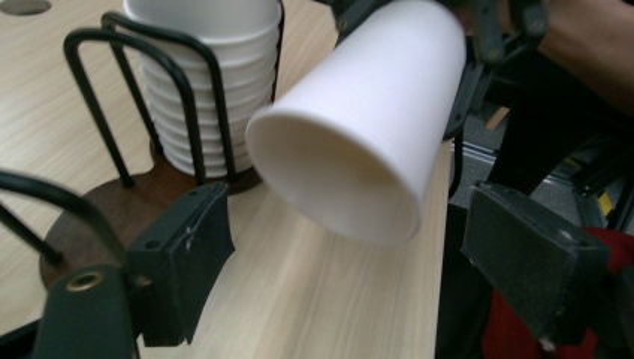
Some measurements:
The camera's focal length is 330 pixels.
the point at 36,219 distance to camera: 220 millimetres.
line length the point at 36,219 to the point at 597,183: 1781 millimetres.
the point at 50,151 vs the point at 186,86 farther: The point at 50,151.
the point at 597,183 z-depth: 1356 millimetres.
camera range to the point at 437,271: 249 millimetres.
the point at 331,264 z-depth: 238 millimetres.
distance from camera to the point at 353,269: 238 millimetres.
